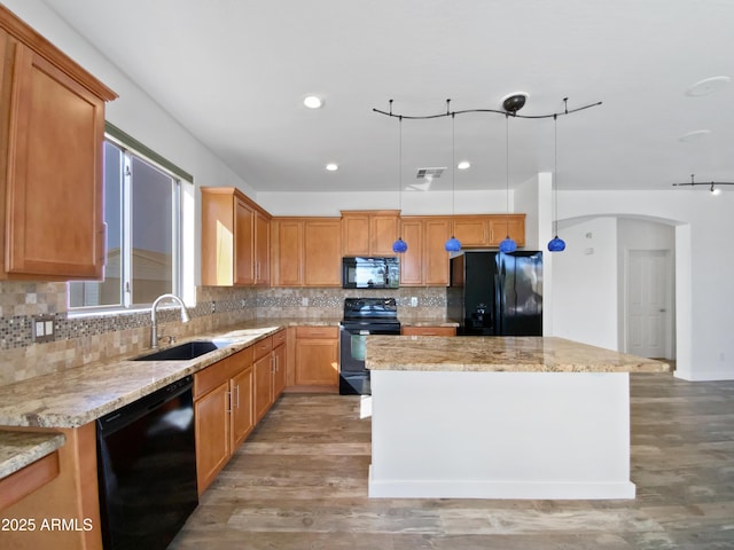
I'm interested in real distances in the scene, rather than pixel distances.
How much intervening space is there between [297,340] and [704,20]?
4179 millimetres

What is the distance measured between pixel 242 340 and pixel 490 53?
2.72m

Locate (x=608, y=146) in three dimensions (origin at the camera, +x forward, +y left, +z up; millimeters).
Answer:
(3074, -2418, 1292)

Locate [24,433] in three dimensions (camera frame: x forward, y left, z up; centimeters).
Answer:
(110, 123, -57)

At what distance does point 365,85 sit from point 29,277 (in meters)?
2.10

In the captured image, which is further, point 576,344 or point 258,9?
point 576,344

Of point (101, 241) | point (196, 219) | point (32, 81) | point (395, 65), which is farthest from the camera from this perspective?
point (196, 219)

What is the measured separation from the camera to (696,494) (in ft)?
6.69

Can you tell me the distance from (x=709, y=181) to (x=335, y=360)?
5.46 metres

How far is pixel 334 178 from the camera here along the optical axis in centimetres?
403

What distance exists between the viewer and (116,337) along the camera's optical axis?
2031 millimetres

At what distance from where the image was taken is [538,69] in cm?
198

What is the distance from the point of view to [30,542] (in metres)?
1.11

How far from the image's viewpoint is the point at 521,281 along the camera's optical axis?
3.62m

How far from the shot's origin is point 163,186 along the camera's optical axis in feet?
8.99

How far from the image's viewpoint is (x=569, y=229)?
5.55m

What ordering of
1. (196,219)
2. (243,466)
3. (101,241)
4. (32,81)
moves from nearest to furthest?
(32,81) → (101,241) → (243,466) → (196,219)

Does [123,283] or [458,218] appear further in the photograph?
[458,218]

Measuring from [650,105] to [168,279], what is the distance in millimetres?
4284

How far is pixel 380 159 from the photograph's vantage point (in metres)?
3.42

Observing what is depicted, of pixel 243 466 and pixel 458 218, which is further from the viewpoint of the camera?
pixel 458 218

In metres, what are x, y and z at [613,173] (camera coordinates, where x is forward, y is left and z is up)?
(3.79, -3.04, 1.25)

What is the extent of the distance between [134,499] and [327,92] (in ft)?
8.46
